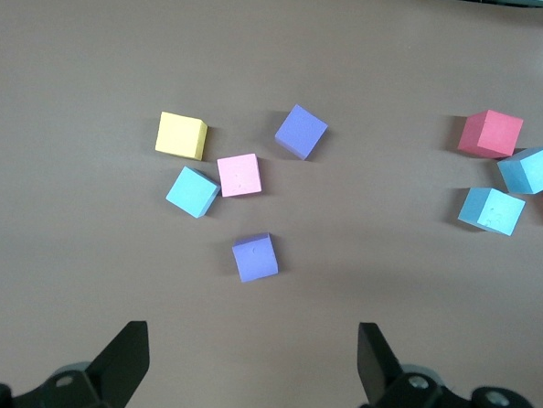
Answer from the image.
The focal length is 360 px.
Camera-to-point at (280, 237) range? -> 62.0 centimetres
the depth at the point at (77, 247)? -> 61.7 centimetres
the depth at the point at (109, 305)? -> 62.2 centimetres
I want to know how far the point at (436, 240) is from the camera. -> 62.3 centimetres
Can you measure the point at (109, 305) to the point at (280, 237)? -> 32.5 centimetres
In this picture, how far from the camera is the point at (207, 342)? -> 62.8 centimetres
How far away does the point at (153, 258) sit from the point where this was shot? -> 61.9 centimetres
